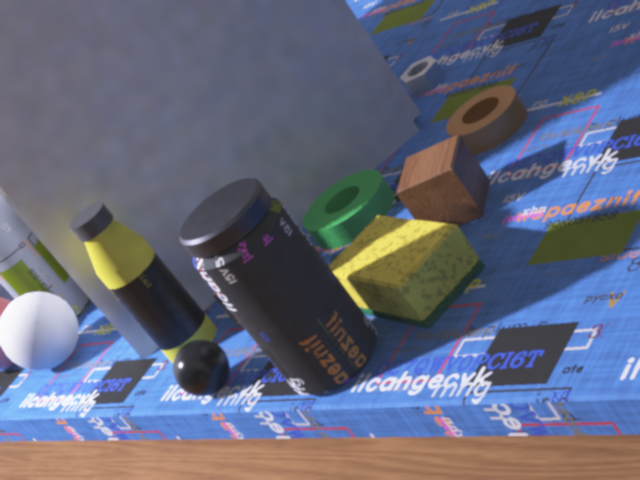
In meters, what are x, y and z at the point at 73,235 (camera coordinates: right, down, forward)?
(-0.186, -0.003, 1.008)

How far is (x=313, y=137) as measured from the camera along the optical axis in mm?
1056

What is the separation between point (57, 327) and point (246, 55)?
0.283 metres

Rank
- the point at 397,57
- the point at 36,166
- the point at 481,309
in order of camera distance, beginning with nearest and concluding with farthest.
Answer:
the point at 481,309
the point at 36,166
the point at 397,57

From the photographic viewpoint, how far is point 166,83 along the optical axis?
39.54 inches

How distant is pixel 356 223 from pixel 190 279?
0.147m

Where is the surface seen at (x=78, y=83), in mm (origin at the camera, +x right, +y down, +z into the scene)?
(-177, -115, 982)

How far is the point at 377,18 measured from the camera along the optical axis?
1.371 meters

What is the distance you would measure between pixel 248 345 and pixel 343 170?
0.183 m

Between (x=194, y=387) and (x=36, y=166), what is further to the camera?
(x=36, y=166)

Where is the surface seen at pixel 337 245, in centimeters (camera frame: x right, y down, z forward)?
(1.3, 0.4, 100.3)

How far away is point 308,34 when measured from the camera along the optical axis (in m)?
1.034

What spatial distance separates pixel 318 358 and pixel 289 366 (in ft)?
0.068

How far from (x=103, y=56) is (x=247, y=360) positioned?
248 millimetres

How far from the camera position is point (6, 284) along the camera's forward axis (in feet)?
3.877

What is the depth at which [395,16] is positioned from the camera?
1.343 m

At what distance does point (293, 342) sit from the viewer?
823 mm

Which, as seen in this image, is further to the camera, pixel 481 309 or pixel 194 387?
pixel 194 387

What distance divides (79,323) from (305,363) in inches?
16.36

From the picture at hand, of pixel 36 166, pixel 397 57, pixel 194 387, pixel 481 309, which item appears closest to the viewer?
pixel 481 309

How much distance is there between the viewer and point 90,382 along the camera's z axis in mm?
1077

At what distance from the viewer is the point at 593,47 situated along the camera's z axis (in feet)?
3.343

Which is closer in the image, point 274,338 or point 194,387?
point 274,338
